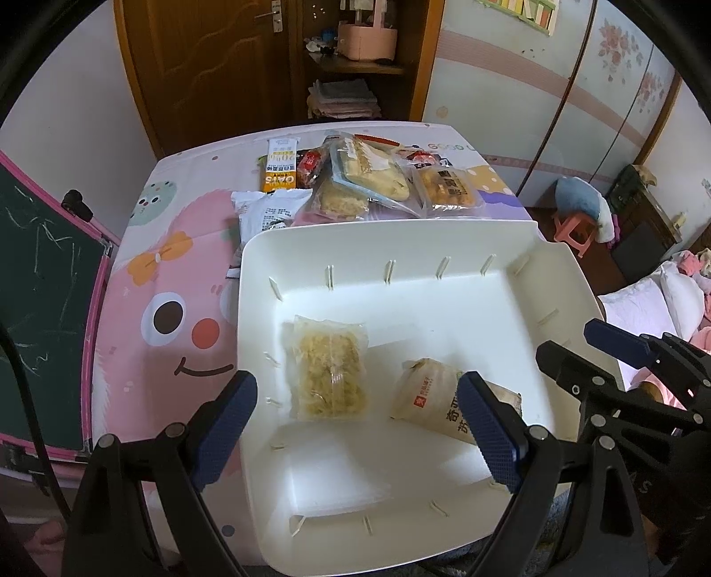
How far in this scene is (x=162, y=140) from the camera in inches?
41.83

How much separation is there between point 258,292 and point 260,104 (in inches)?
56.06

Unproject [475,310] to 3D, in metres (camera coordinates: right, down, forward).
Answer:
(0.131, 0.010, 0.274)

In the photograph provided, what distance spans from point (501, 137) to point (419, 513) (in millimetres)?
1316

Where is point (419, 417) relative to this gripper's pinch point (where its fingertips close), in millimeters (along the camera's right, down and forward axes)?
(56, 64, 81)

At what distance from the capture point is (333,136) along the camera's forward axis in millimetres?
322

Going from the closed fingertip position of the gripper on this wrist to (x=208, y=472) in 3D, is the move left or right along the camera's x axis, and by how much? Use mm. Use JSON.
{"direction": "left", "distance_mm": 45}

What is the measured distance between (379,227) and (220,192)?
0.912 ft

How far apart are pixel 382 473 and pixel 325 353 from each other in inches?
4.54

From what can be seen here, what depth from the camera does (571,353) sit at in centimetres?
10.5

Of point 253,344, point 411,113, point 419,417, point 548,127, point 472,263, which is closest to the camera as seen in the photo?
point 253,344

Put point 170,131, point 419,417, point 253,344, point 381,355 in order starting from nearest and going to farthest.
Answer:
point 253,344, point 419,417, point 381,355, point 170,131

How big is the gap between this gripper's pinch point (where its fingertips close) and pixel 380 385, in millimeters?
113

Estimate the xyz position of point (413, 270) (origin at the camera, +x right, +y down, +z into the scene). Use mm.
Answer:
(60, -31, 273)

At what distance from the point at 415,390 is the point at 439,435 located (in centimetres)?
4.9

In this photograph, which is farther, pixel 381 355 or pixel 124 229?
pixel 124 229

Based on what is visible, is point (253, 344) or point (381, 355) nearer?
point (253, 344)

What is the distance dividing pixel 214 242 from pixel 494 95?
1102mm

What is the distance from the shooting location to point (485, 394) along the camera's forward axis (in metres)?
0.089

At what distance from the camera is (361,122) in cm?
47.6

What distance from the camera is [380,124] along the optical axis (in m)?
0.474

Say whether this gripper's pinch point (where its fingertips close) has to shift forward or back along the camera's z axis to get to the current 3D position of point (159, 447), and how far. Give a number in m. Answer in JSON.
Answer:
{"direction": "back", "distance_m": 0.071}

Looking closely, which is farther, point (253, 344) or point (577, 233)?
point (577, 233)

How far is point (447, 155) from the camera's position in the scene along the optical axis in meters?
0.431

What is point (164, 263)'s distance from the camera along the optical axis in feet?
0.946

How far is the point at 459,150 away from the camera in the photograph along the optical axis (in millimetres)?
446

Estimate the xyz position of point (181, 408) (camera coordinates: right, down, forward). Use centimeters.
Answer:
(-16.5, 10.3, 21.0)
